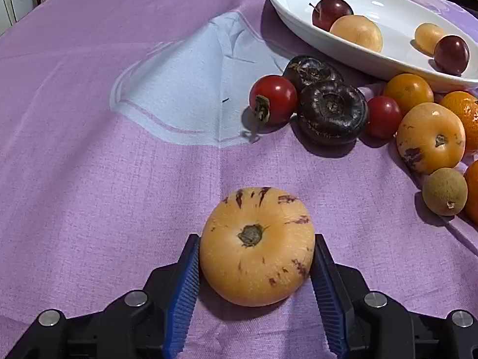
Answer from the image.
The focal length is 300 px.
* **the striped yellow fruit measured width:** 41 mm.
